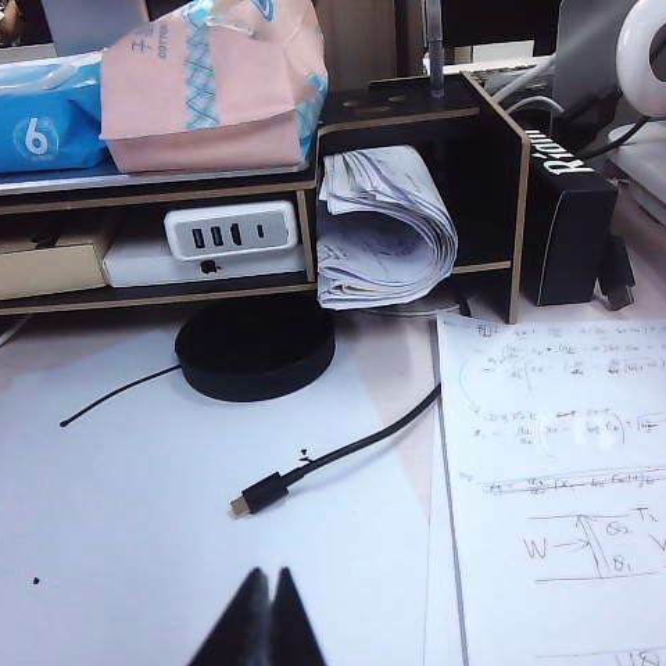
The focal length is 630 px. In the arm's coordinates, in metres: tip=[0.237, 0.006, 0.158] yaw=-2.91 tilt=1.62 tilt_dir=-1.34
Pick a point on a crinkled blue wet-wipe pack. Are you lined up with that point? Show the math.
Crinkled blue wet-wipe pack: at (15, 117)
Going straight down, the gripper lands: below the image
Error right in the image ≈ -0.172 m
Error up in the image ≈ 0.292 m
Image right, in the arm's axes = (cos(yaw), sin(yaw)) = (cos(-2.91), sin(-2.91)) = (-0.973, -0.230)
Image up, in the arm's axes = (-sin(yaw), cos(yaw)) = (0.230, -0.973)
Move = error right · image right + error up · image up = -0.172 · (-0.973, -0.230) + 0.292 · (0.230, -0.973) = (0.235, -0.245) m
Target = tip + move = (0.237, 0.006) + (0.235, -0.245) = (0.472, -0.239) m
Distance to move = √(0.235² + (-0.245)²) = 0.339 m
Lined up (within 0.02 m)? 0.339 ≥ 0.02, so no
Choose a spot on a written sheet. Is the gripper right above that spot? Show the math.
Written sheet: at (608, 444)
Going straight down, the gripper lands: below the image
Error right in the image ≈ 0.125 m
Error up in the image ≈ 0.182 m
Image right, in the arm's axes = (cos(yaw), sin(yaw)) = (cos(-2.91), sin(-2.91)) = (-0.973, -0.230)
Image up, in the arm's axes = (-sin(yaw), cos(yaw)) = (0.230, -0.973)
Move = error right · image right + error up · image up = 0.125 · (-0.973, -0.230) + 0.182 · (0.230, -0.973) = (-0.080, -0.206) m
Target = tip + move = (0.237, 0.006) + (-0.080, -0.206) = (0.157, -0.200) m
Distance to move = √((-0.080)² + (-0.206)²) = 0.221 m
Lined up (within 0.02 m)? 0.221 ≥ 0.02, so no
